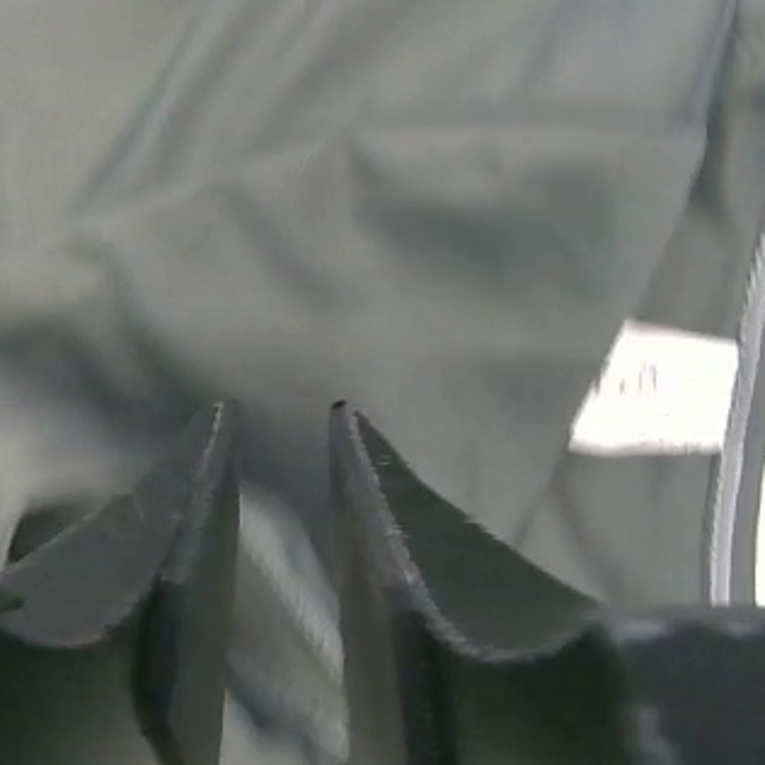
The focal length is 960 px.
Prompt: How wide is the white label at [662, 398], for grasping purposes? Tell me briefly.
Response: To grasp the white label at [662, 398], the gripper must open about 0.027 m.

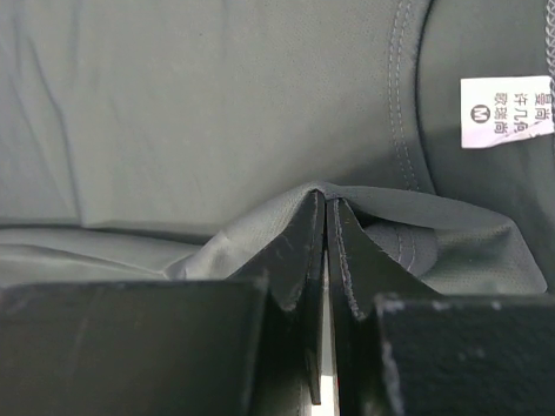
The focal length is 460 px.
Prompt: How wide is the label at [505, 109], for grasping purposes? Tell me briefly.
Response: To grasp the label at [505, 109], the gripper must open about 0.030 m.

